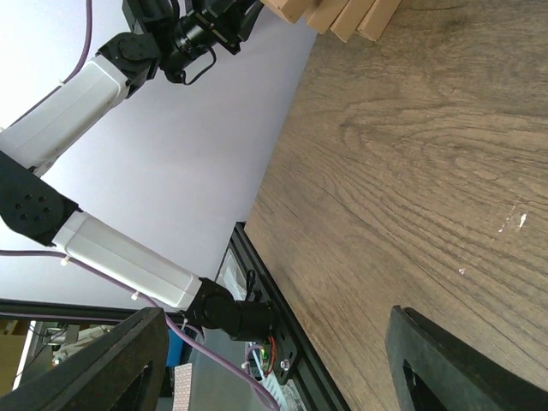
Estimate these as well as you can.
Query: I want to know how far pixel <95, 266> is from pixel <315, 220>.
A. 12.3 inches
B. 24.1 inches
Result: A.
Query: Is pixel <95, 266> more than 20 inches from where the picture was taken?
A. No
B. Yes
Result: A.
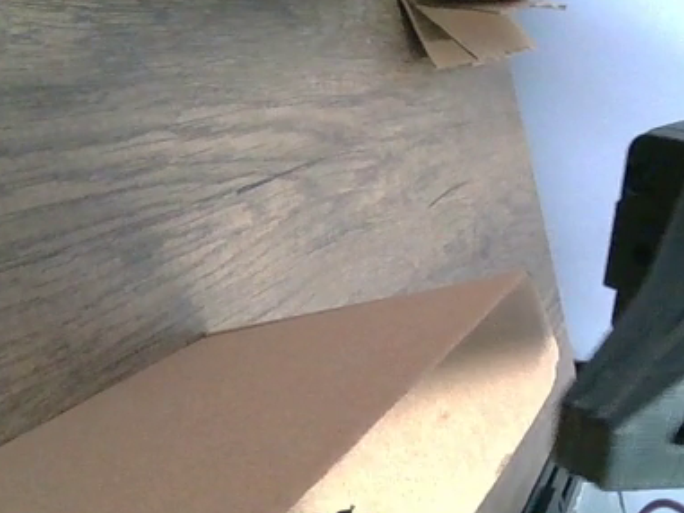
Query: I want to know how far pixel <666, 167> is from pixel <566, 467>.
A. 0.7 inches
B. 0.3 inches
C. 1.6 inches
D. 3.5 inches
Result: D.
Query: Is pixel <566, 467> more than 2.1 inches from where the picture was taken?
A. Yes
B. No
Result: A.
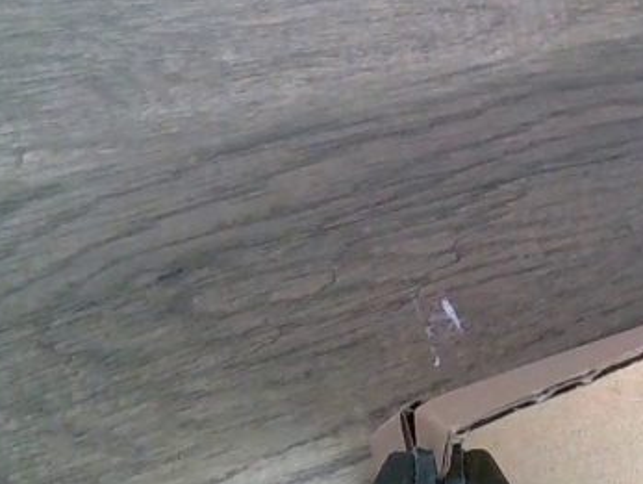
Query: I want to know how far pixel <627, 312> is from pixel <219, 290>.
A. 16.2 inches
B. 27.3 inches
C. 5.7 inches
D. 9.6 inches
Result: C.
Query: Is pixel <406, 164> more than 6.7 inches from where the picture was taken?
A. No
B. Yes
Result: B.
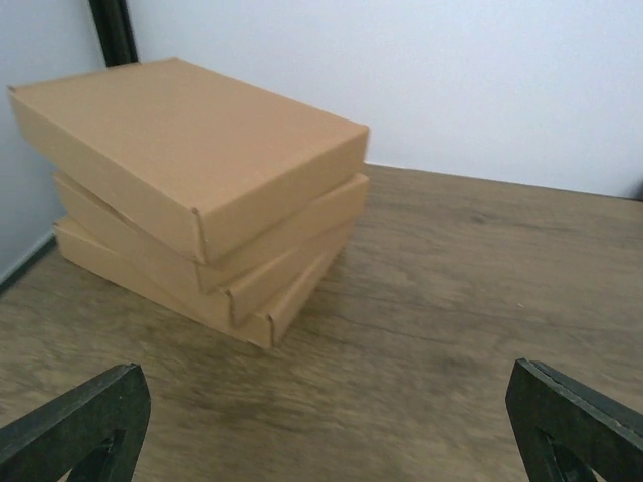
Query: I want to know how far pixel <442, 250> is from pixel <206, 28>.
A. 14.3 inches
B. 7.9 inches
Result: A.
Query: Is pixel <206, 28> more than 24 inches from where the picture was taken?
A. No
B. Yes
Result: A.
